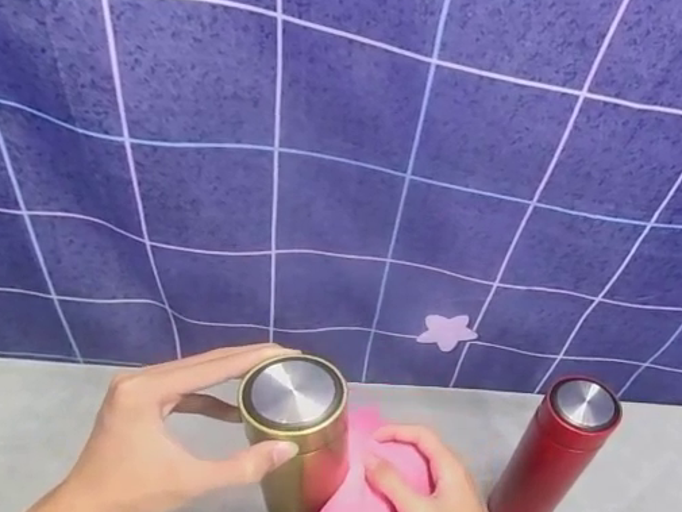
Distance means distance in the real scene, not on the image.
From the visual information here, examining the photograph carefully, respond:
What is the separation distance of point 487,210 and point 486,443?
31.1 cm

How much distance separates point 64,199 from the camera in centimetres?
60.0

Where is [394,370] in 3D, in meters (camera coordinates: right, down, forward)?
(0.060, 0.146, 0.730)

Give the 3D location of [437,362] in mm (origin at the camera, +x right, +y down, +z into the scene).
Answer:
(107, 132, 709)

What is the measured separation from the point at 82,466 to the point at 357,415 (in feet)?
0.704

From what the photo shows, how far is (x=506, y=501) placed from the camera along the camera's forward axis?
58.4cm

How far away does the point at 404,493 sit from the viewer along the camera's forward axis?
43.2 cm

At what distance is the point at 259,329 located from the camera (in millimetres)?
668

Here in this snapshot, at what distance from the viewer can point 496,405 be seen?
715 millimetres

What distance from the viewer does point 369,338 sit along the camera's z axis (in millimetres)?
693

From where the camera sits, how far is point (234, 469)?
0.350 meters

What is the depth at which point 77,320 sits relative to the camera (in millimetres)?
706

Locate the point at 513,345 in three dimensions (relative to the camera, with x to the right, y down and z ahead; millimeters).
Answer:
(185, 105, 671)

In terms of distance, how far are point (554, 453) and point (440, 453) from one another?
0.353 feet

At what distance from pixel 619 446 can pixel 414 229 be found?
38.5 centimetres

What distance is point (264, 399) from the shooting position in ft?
1.239
